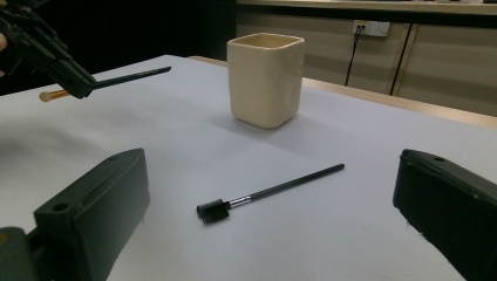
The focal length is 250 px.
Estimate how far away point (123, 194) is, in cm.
6.7
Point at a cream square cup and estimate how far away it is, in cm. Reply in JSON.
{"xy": [264, 54], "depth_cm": 28.9}
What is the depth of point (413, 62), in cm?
127.2
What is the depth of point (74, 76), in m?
0.271
